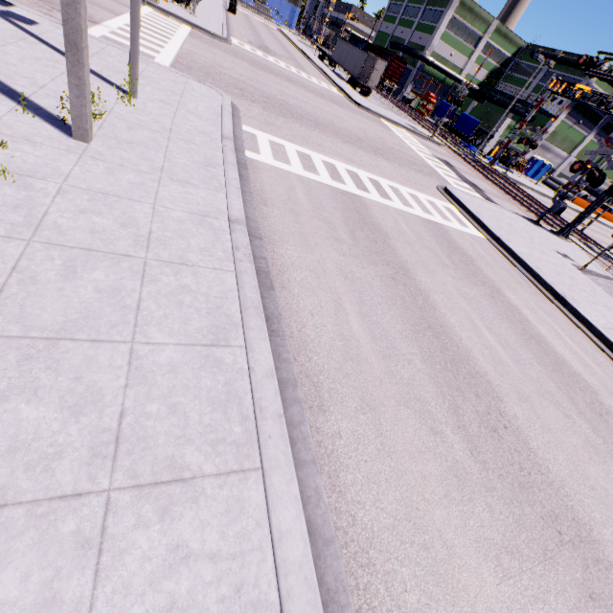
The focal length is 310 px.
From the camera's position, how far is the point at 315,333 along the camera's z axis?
4.94 m

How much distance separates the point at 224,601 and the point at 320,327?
3.48 meters

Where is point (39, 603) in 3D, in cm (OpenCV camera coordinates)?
(-165, 184, 190)

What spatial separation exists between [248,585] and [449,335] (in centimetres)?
564

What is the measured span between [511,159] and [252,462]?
142 feet

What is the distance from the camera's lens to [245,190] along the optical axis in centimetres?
731

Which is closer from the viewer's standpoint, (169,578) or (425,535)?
(169,578)

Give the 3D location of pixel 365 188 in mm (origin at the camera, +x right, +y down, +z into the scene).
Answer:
(2200, -4417, 11445)

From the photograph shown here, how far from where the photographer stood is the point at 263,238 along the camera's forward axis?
630cm

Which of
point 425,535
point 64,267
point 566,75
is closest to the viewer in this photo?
point 425,535

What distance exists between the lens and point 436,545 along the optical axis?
3365 millimetres

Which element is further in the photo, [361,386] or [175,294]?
[361,386]

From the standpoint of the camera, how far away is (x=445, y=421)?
4.72 metres

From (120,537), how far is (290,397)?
2058mm

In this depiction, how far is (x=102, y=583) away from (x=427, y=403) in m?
4.31

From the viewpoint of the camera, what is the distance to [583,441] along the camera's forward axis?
19.0 feet

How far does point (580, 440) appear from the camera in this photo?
18.9 ft

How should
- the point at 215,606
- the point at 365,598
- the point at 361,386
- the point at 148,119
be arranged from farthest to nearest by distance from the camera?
the point at 148,119 → the point at 361,386 → the point at 365,598 → the point at 215,606

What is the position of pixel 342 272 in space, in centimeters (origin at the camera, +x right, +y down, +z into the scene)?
(77, -73, 658)

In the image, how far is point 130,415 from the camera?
2.83m

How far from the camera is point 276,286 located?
5367 mm

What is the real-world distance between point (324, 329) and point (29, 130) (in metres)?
6.06

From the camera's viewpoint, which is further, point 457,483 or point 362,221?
point 362,221
